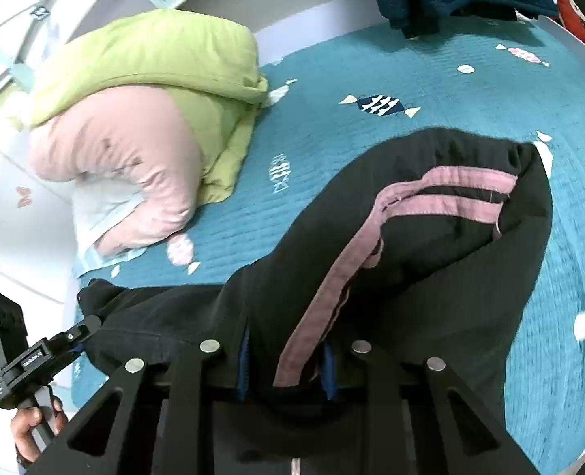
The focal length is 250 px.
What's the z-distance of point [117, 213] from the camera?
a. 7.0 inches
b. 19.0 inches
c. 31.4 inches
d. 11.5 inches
b
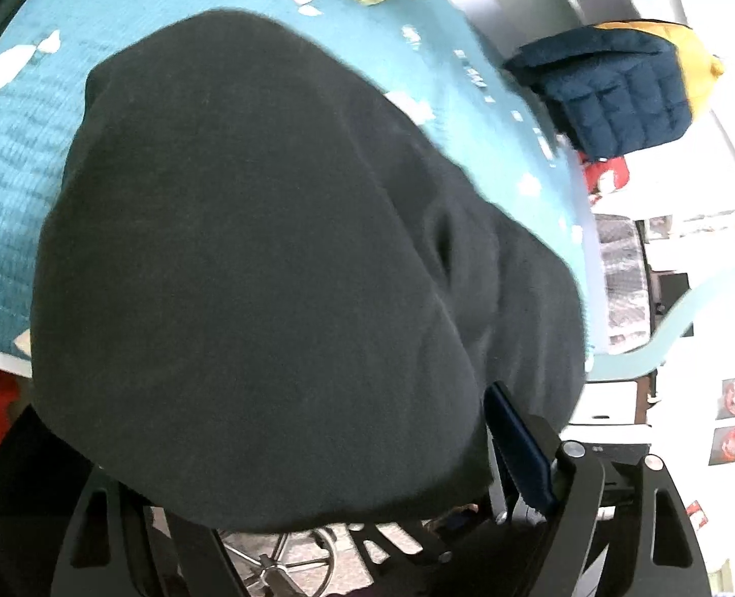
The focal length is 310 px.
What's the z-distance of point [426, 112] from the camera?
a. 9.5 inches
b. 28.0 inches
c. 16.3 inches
c
